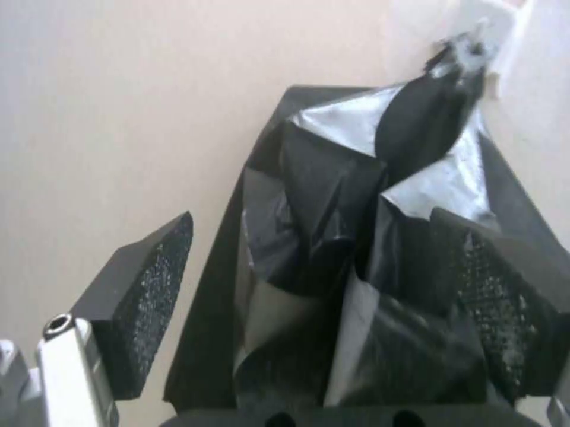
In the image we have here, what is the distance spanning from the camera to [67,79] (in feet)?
1.536

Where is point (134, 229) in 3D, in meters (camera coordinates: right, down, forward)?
(-0.223, 0.018, 0.423)

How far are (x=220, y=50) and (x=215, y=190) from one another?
13.6 cm

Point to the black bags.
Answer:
[367, 267]

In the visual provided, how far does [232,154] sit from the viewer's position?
0.367m

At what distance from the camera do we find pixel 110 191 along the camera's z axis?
0.440m

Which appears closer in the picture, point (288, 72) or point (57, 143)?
point (288, 72)

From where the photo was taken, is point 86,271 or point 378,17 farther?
point 86,271

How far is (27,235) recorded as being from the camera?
20.31 inches

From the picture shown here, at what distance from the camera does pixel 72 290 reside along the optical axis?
477mm

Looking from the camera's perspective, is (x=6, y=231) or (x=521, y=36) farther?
(x=6, y=231)

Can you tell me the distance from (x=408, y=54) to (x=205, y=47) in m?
0.250

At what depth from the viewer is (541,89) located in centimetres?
26.0

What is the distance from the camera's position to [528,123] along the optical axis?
0.264 m

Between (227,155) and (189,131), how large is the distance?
0.064 metres

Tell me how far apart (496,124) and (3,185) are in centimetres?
77.7

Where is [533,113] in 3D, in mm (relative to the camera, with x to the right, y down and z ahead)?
(228, -69, 263)

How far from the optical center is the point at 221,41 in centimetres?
37.2
